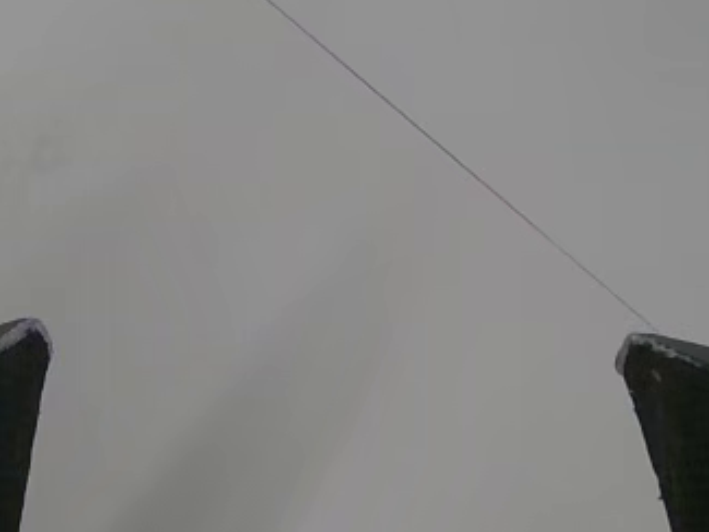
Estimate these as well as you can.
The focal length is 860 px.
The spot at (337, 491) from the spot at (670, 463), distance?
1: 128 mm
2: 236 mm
1
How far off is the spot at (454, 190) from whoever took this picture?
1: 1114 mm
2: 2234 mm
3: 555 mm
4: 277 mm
4
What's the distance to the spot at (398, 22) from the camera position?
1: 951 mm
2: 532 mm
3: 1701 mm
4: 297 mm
4
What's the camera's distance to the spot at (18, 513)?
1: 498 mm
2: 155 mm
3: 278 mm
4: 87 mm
4
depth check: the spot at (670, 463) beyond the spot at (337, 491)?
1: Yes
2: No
2
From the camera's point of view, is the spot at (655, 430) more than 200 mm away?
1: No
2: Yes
1
